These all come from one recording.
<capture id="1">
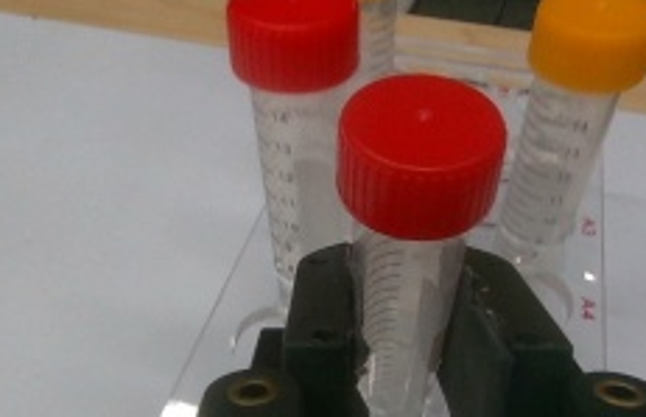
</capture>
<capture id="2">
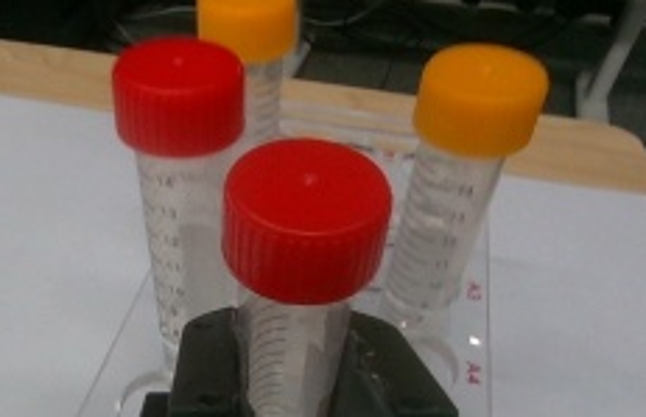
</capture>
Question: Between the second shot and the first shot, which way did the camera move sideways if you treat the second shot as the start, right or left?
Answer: left

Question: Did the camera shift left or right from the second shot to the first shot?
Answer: left

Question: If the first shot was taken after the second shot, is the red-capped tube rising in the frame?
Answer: yes

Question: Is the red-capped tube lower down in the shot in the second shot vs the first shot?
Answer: yes

